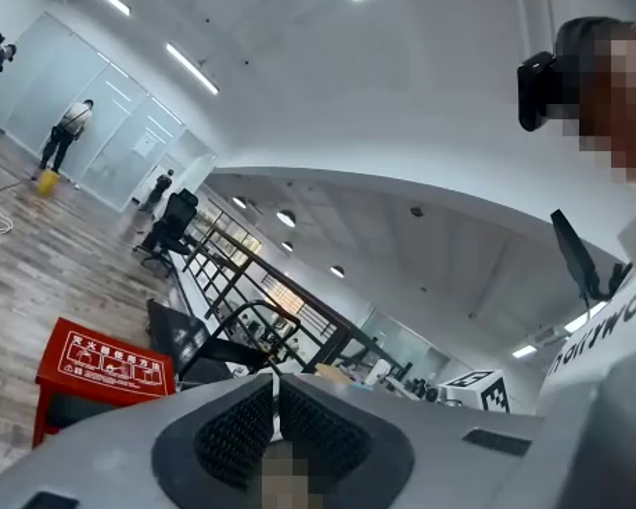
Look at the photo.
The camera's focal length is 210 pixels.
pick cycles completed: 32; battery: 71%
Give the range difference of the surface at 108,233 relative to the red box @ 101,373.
5.6ft
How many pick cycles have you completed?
I have completed 32 pick cycles.
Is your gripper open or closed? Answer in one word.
Open
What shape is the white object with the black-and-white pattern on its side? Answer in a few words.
Roughly a cube
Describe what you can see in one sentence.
A tilted view of a bright indoor workspace with a wood-look floor, a red box with white markings, black chairs, a dark railing, glass partitions and a few people.
